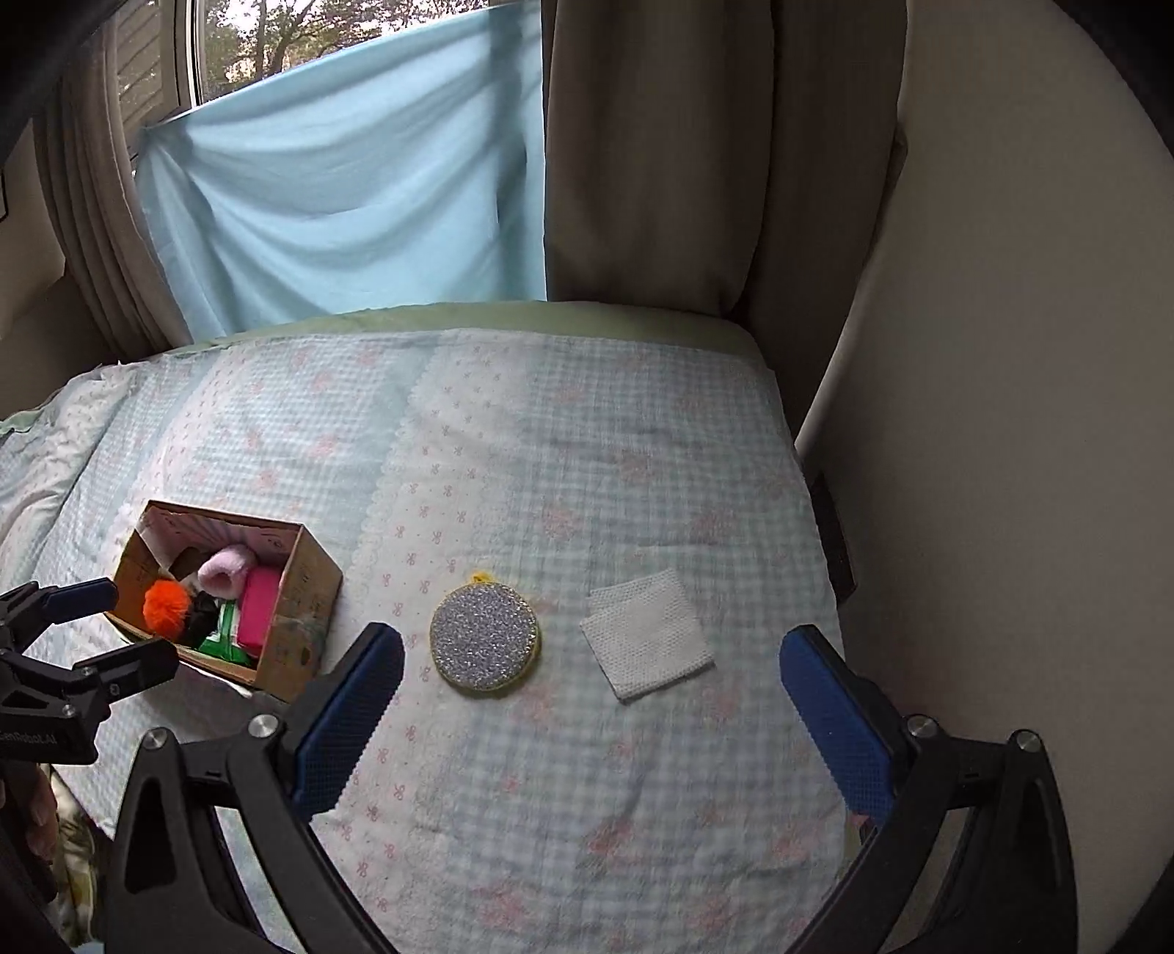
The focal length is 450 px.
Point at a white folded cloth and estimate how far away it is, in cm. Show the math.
Pixel: (646, 635)
Edge pixels: (593, 652), (696, 612)
Apparent size = sqrt((696 - 593)^2 + (652 - 612)^2) = 110 px
True size: about 10.5 cm
Depth = focal length * true size / apparent size = 450 * 10.5 / 110 = 43.0 cm
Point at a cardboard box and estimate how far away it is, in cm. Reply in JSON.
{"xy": [308, 587], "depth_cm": 37.7}
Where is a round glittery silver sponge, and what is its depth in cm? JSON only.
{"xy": [484, 638], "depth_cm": 39.6}
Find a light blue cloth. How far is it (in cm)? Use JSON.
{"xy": [352, 183], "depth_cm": 72.1}
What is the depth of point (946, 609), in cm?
40.0
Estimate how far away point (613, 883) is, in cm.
27.1
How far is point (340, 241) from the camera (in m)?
0.836
